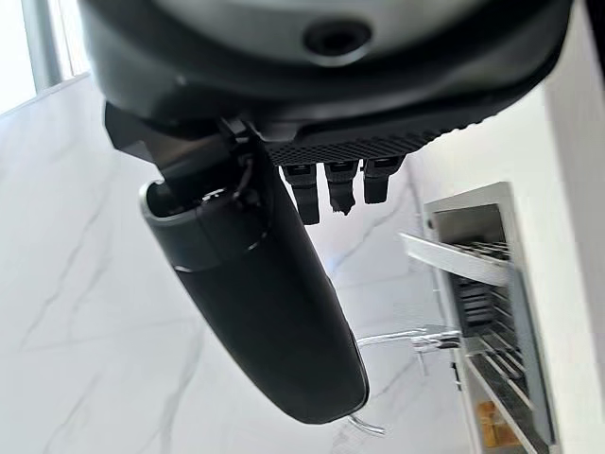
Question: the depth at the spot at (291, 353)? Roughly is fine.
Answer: The estimated depth of the spot at (291, 353) from the camera is 8 cm.

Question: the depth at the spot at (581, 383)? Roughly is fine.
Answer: The estimated depth of the spot at (581, 383) from the camera is 22 cm.

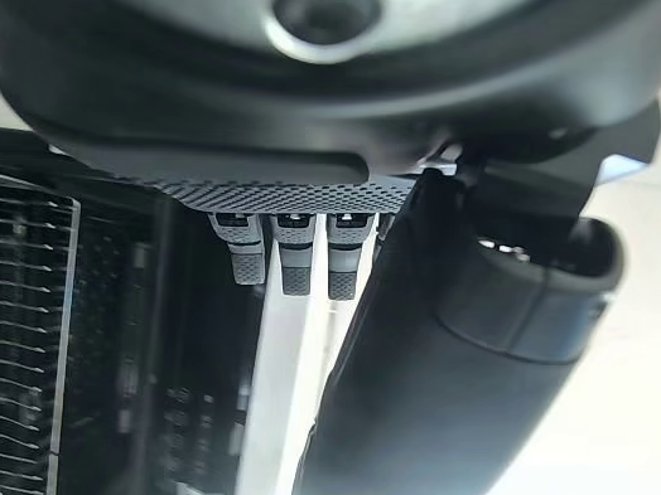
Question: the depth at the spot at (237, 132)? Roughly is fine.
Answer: The estimated depth of the spot at (237, 132) from the camera is 6 cm.

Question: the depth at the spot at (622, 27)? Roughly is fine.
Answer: The estimated depth of the spot at (622, 27) from the camera is 5 cm.

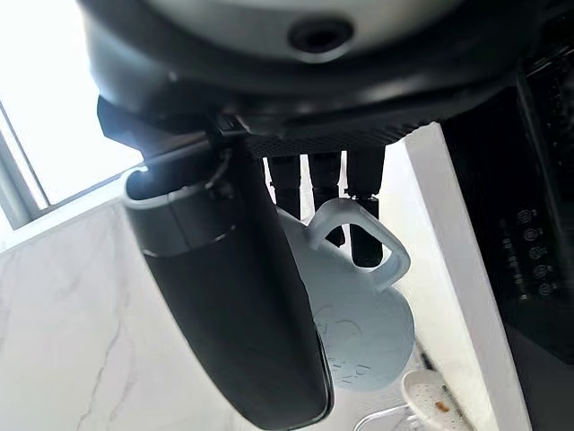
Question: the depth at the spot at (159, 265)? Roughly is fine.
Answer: The estimated depth of the spot at (159, 265) from the camera is 7 cm.

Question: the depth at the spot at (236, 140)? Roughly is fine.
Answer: The estimated depth of the spot at (236, 140) from the camera is 6 cm.

